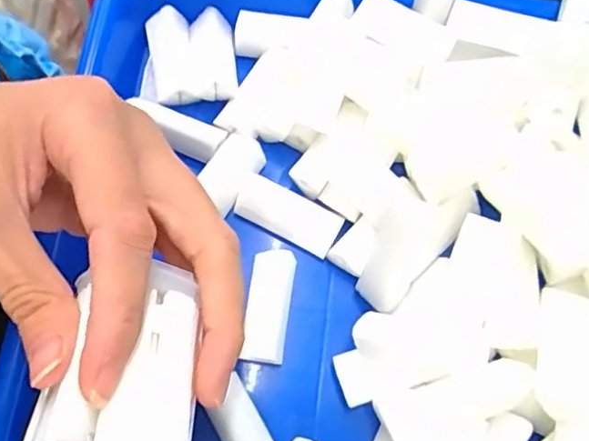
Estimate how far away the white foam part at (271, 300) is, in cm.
23.8
